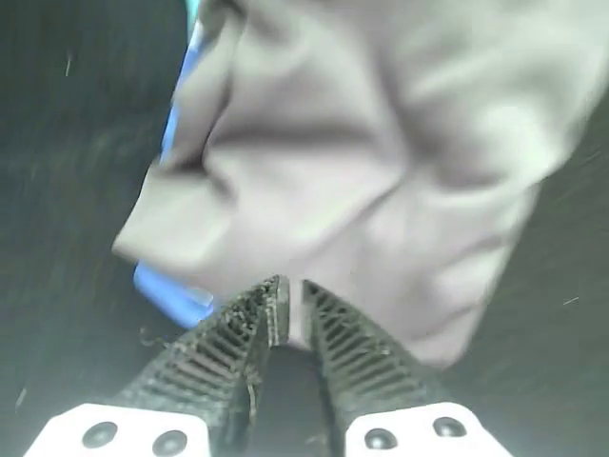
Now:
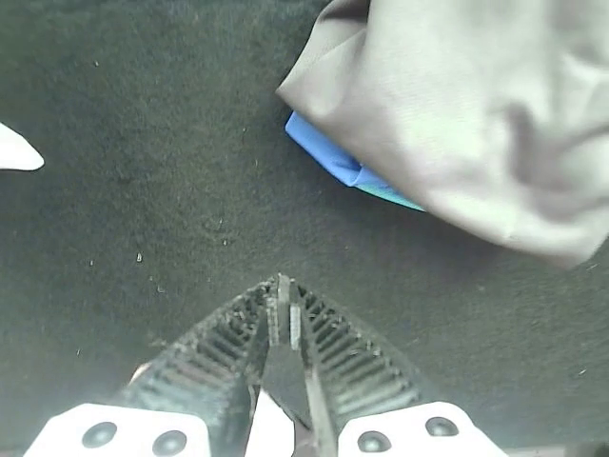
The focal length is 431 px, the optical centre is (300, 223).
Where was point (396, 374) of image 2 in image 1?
on the gripper
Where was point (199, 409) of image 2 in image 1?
on the gripper
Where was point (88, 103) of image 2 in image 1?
out of view
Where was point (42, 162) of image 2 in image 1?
out of view
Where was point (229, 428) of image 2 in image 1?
on the gripper
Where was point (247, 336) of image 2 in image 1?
on the gripper
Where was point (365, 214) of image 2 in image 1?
hidden
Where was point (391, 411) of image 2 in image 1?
on the gripper
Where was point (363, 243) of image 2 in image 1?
hidden
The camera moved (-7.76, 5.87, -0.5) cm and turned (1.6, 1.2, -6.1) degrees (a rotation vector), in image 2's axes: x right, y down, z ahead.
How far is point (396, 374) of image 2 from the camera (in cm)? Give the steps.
In image 1: it moves with the camera, so can't triangulate
Depth by eye ≈ 9.0 cm
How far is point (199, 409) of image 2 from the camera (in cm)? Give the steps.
In image 1: it moves with the camera, so can't triangulate
Depth by eye ≈ 8.1 cm
